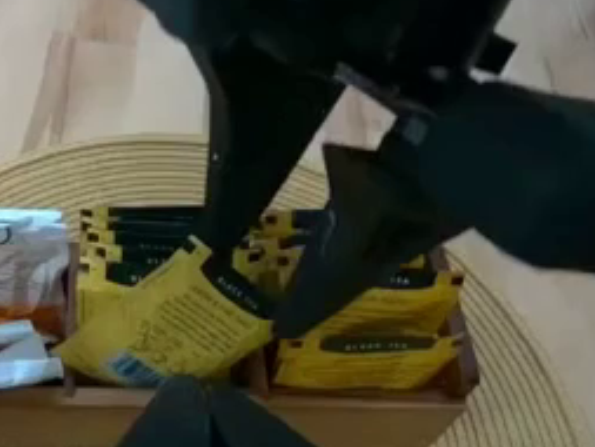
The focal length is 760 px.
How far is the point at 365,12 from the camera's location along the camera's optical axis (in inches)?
7.37

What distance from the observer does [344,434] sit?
325mm

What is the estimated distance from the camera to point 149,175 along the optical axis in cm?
41.9

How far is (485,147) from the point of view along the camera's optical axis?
169 mm

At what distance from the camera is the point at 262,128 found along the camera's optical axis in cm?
26.0

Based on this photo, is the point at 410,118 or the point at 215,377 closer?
the point at 410,118

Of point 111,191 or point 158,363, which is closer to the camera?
point 158,363

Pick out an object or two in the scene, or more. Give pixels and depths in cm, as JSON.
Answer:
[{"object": "long dark-brown tray", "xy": [67, 419], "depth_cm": 28.7}]

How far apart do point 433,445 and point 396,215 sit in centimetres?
17.8

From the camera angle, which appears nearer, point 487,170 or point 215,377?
point 487,170

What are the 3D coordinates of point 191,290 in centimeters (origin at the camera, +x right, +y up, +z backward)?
(-4.0, -2.5, -28.5)

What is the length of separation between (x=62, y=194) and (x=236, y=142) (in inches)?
6.88

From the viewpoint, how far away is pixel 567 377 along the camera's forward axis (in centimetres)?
40.1

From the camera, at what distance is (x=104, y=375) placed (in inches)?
11.50

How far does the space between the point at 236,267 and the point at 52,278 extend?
0.256 feet

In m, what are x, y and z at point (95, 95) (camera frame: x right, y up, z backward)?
(-0.122, 0.077, -0.451)

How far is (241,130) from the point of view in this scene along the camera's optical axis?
0.256 meters

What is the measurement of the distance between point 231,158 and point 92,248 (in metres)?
0.073
